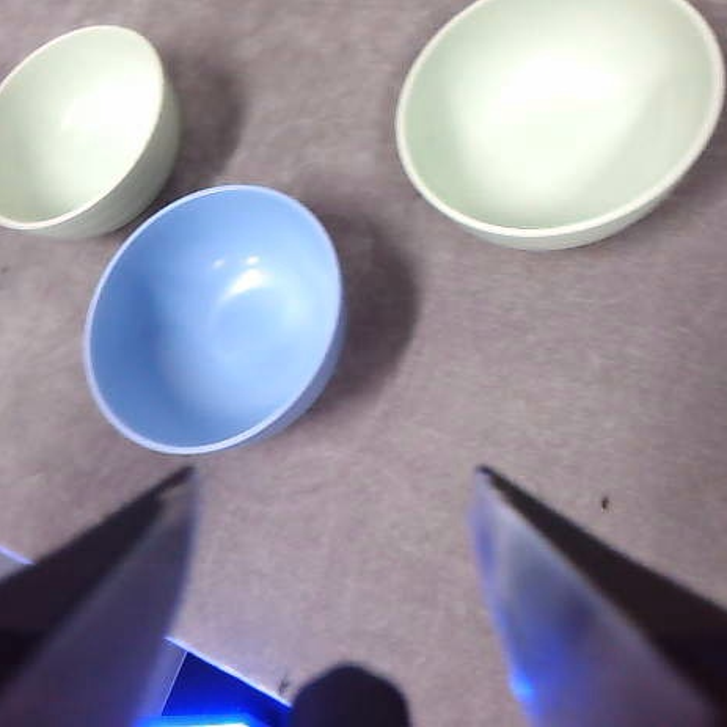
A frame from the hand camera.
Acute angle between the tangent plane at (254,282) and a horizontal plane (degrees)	21
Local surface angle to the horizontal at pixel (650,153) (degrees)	45
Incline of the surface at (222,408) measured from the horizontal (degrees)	37
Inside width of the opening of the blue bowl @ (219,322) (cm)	13
